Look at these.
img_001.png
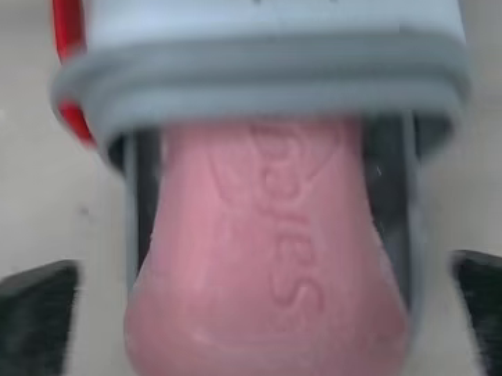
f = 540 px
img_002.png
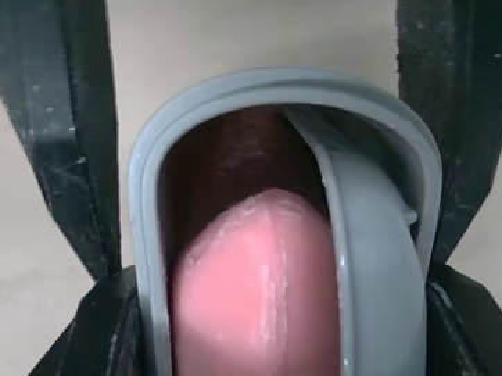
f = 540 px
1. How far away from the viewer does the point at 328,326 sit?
6.2 cm.
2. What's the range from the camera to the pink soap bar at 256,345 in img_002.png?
6.0 cm.
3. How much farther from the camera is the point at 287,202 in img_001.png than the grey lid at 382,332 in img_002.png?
2.4 cm.
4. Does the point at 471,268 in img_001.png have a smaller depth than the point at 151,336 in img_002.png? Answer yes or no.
No.
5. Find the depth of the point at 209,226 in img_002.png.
7.1 cm.
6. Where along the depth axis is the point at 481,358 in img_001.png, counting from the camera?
9.2 cm.
